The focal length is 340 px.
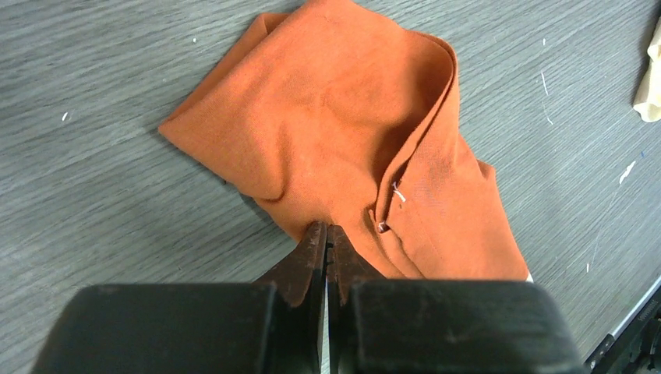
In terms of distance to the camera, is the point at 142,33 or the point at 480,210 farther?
the point at 480,210

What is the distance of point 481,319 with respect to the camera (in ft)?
0.105

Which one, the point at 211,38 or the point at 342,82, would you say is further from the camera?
the point at 342,82

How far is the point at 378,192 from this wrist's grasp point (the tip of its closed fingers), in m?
0.030

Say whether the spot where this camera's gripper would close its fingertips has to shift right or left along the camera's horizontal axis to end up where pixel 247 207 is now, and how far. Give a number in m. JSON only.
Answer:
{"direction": "left", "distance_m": 0.031}

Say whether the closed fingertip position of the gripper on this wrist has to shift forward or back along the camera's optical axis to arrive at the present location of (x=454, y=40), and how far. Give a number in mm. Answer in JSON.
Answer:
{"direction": "forward", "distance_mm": 24}

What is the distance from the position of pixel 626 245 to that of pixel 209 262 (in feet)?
1.216

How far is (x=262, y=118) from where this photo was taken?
126mm

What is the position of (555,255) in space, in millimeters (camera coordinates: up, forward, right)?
(-51, 254, 172)

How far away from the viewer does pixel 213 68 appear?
122 mm

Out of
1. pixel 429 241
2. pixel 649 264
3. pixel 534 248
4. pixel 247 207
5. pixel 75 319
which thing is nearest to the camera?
pixel 75 319

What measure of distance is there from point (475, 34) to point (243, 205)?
0.150 meters

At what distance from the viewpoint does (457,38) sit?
0.570ft

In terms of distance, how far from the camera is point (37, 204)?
10.5 centimetres

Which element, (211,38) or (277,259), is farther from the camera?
(277,259)

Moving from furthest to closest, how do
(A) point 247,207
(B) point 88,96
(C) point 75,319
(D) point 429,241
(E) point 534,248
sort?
(E) point 534,248
(D) point 429,241
(A) point 247,207
(B) point 88,96
(C) point 75,319

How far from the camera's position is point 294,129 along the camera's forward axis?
13.4 centimetres

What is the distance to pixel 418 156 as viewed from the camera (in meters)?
0.159

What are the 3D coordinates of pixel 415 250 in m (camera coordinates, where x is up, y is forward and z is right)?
(-0.031, 0.169, 0.043)

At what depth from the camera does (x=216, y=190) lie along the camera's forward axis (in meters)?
0.130

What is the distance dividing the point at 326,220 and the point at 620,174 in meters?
0.283

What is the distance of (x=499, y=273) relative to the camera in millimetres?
198

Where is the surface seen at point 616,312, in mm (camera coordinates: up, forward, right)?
(-121, 325, 280)

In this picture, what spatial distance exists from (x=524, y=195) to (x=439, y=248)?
92 mm

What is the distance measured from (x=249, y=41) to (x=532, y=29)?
0.573 feet

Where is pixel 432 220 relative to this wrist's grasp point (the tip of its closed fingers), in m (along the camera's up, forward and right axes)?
(0.002, 0.021, 0.054)

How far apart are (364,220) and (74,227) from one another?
0.111 metres
